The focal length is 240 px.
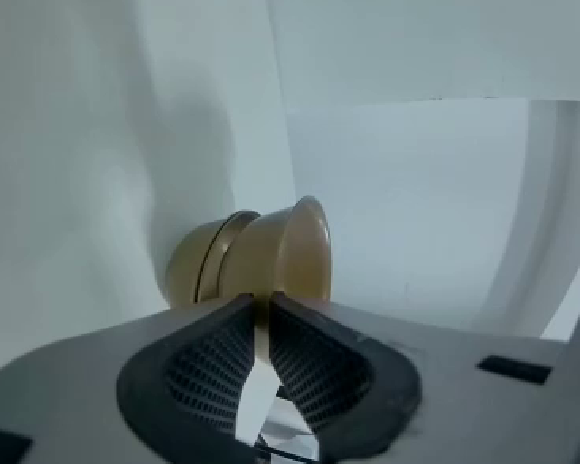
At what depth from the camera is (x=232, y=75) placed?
0.220 meters

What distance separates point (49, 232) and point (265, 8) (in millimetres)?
418

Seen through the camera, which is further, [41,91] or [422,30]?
[422,30]

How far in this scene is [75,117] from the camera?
8.5 centimetres

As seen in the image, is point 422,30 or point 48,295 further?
point 422,30

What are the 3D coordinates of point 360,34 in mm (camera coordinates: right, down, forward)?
(123, -301, 292)

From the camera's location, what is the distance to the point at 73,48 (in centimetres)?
7.0

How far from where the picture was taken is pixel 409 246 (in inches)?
25.47

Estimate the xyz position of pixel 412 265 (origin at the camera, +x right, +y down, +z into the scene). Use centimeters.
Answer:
(35.1, 10.3, 67.6)

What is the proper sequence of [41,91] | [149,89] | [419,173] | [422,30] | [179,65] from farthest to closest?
[419,173]
[422,30]
[179,65]
[149,89]
[41,91]

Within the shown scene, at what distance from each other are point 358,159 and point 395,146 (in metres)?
0.068

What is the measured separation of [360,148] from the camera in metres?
0.405

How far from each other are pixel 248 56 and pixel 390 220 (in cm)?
39.8

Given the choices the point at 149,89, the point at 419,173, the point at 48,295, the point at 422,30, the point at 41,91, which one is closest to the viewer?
the point at 41,91

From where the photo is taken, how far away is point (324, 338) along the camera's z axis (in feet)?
0.265

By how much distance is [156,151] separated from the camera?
0.476ft

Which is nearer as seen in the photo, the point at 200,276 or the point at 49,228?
the point at 49,228

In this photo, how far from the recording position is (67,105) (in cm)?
7.9

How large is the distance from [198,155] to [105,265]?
0.388 feet

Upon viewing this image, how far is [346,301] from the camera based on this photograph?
82.5 cm

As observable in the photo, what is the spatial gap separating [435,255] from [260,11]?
70.0cm

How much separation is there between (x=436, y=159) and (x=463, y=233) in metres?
0.303

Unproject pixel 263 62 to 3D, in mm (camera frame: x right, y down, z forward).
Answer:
(-33, -247, 293)
